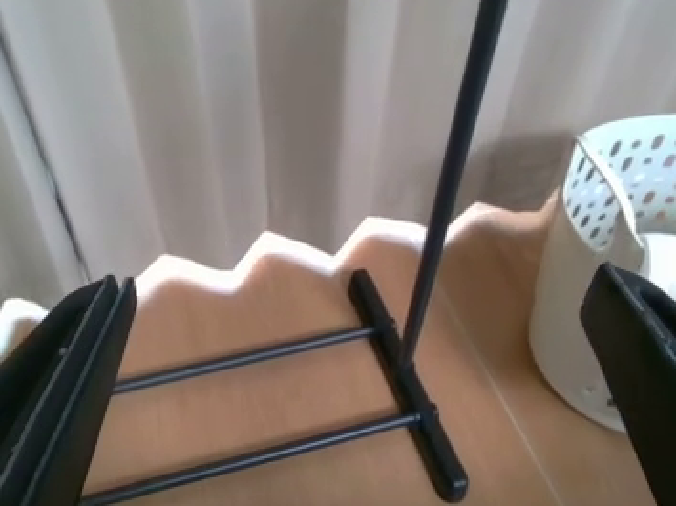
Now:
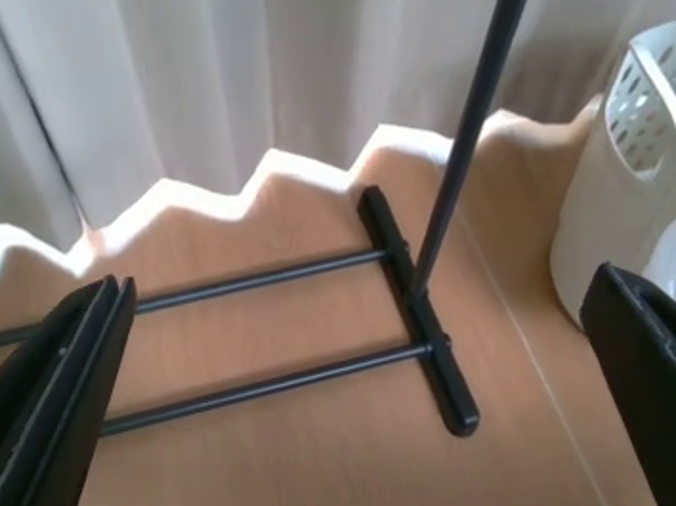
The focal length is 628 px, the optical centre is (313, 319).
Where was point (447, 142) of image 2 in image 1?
[427, 227]
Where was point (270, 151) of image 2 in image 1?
[264, 233]
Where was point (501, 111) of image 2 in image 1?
[476, 203]
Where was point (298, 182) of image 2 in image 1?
[290, 264]
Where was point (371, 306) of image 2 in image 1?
[362, 380]
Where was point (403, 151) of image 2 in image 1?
[390, 241]
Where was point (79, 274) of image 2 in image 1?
hidden
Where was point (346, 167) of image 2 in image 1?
[334, 251]
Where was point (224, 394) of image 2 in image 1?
[222, 463]
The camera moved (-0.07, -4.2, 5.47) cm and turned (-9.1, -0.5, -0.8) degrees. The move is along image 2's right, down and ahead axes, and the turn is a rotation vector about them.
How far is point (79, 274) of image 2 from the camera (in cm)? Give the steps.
Same point in image 1: hidden, so can't triangulate
Depth ≈ 92.9 cm
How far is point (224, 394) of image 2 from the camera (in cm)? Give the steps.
Same point in image 1: (222, 463)
Lens distortion: small
With the camera's turn undone = (222, 463) rotated by (9.1, 0.5, 0.8) degrees = (228, 360)
Parallax in y = 360 - 394 = -34 px
Pixels from centre = 360 - 319 = 41 px
Depth = (focal length · move down - pixels from centre · move ahead) / parallax = (628 · (-4.2) - 41 · 5.47) / (-34) = (-2637.6 - 224.27) / (-34) = -2861.87 / (-34) = 84.2 cm
